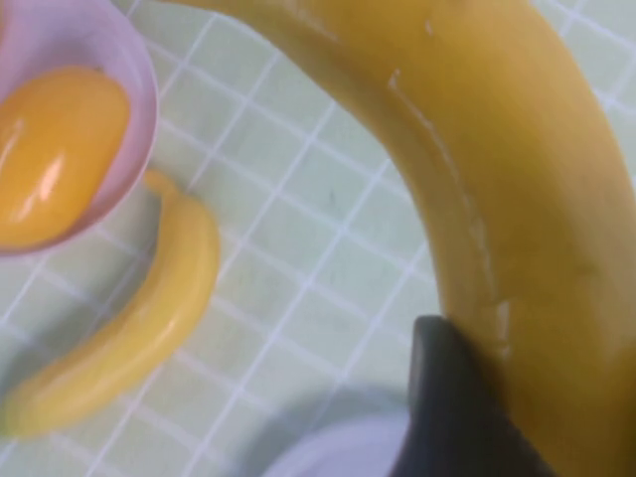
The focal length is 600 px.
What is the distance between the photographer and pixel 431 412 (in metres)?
0.084

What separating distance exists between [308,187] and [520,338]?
0.972 ft

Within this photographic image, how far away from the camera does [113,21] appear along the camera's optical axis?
38.4 centimetres

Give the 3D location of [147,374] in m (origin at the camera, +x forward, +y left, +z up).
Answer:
(0.364, 0.101, -0.074)

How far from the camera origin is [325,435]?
0.358 metres

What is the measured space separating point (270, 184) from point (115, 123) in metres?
0.098

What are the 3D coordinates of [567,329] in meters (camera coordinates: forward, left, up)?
(0.090, -0.037, -0.012)

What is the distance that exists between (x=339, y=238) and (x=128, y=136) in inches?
5.85

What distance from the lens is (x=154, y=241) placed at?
374 millimetres

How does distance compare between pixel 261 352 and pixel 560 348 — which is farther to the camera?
pixel 261 352

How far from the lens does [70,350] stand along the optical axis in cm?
36.7

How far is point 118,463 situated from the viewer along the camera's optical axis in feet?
1.177

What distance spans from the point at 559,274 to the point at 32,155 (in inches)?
12.09

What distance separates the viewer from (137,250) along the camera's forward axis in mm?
374

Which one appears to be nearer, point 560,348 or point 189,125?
point 560,348

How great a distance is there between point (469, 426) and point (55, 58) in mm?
392

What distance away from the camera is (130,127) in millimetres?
385

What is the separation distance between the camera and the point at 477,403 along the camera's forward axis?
0.087m

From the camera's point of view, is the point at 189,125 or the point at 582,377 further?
the point at 189,125

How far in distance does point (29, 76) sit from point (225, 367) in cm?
22.5

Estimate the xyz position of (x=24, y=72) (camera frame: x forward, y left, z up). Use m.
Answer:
(0.391, 0.187, 0.115)
